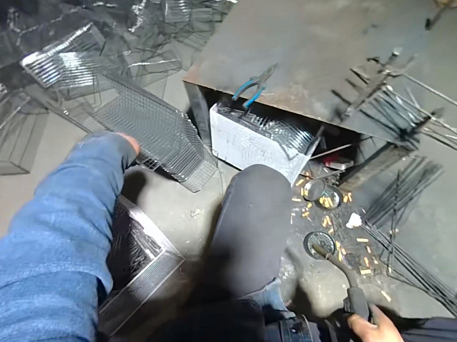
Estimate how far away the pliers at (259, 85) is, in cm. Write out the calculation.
Opposite edges: (232, 100), (277, 63)
True size across the line of sight ≈ 16.6 cm
Size in the image = √((277 - 232)² + (100 - 63)²) = 58 px
Focal length ≈ 220 px
Distance = focal length × true size / size in the image = 220 × 16.6 / 58 = 63.0 cm
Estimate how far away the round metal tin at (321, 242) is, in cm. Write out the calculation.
Opposite edges: (303, 245), (335, 245)
True size across the line of sight ≈ 11.8 cm
Size in the image = 335 - 303 = 32 px
Distance = focal length × true size / size in the image = 220 × 11.8 / 32 = 81.1 cm
